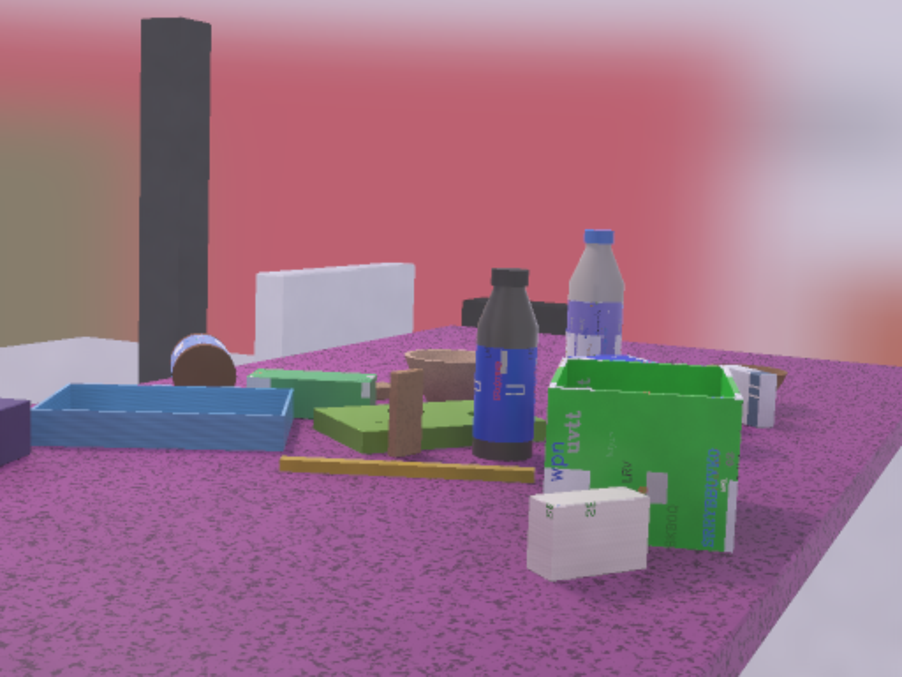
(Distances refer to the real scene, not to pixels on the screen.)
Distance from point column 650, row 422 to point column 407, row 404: 27.7 cm
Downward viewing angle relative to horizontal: 7°
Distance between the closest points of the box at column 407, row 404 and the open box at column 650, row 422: 13.5 cm
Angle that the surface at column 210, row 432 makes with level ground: 90°
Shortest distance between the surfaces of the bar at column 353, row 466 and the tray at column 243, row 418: 5.8 cm
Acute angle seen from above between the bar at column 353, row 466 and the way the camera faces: 88°
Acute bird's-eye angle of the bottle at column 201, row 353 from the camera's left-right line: 76°
